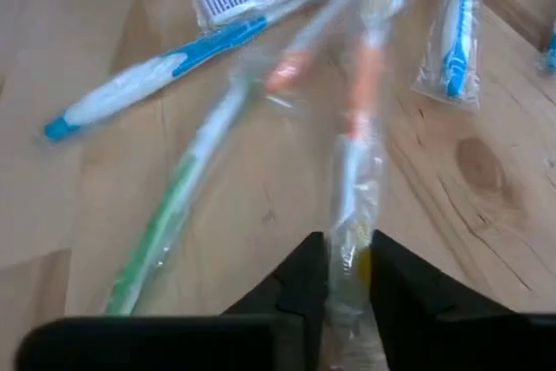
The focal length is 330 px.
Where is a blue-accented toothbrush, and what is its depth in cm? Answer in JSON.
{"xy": [149, 75], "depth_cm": 16.1}
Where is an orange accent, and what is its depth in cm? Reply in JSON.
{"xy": [296, 58], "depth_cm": 16.9}
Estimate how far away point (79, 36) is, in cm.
19.6
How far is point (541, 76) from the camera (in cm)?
15.1
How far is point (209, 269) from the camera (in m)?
0.110
